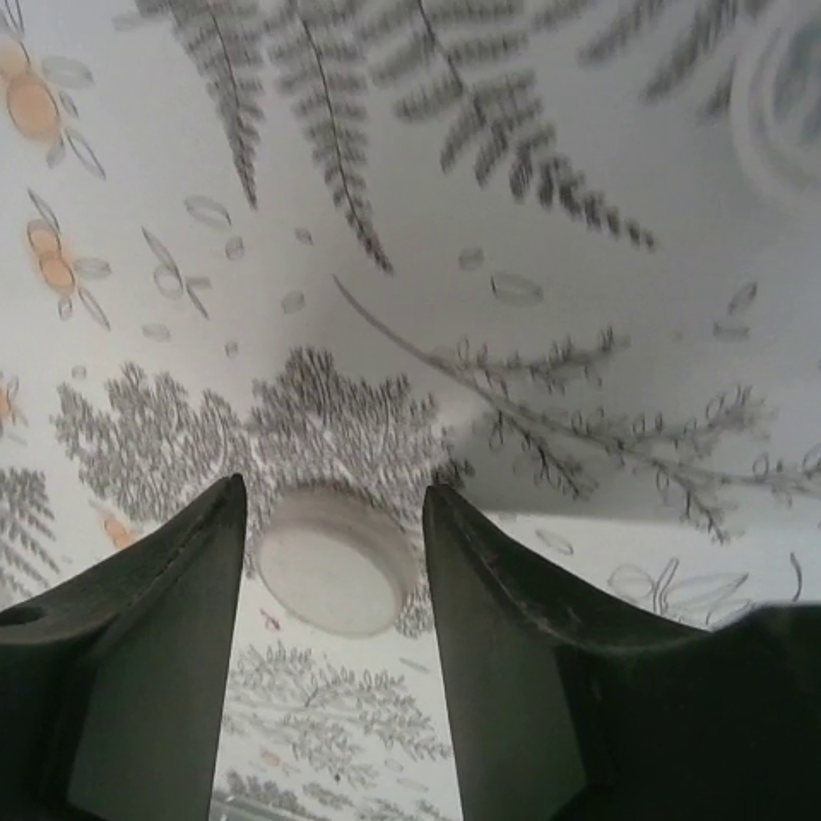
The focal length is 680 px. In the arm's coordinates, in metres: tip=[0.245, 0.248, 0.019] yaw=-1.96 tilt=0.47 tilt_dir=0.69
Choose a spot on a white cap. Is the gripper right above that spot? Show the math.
White cap: at (336, 560)
Where the gripper would land: (349, 470)
Gap right in the image ≈ 0.002 m
Gap up in the image ≈ -0.016 m
Image right, in the arm's axes = (cos(yaw), sin(yaw)) = (cos(-1.96), sin(-1.96)) = (-0.379, -0.925)
Image up, in the arm's axes = (-sin(yaw), cos(yaw)) = (0.925, -0.379)
Move = gap right * image right + gap up * image up = 0.002 * (-0.379, -0.925) + (-0.016) * (0.925, -0.379) = (-0.016, 0.004) m
Target = tip + move = (0.245, 0.248) + (-0.016, 0.004) = (0.229, 0.252) m
Length of the move = sqrt((-0.016)^2 + 0.004^2) = 0.016 m
Lined up (within 0.02 m)? 0.016 < 0.02, so yes
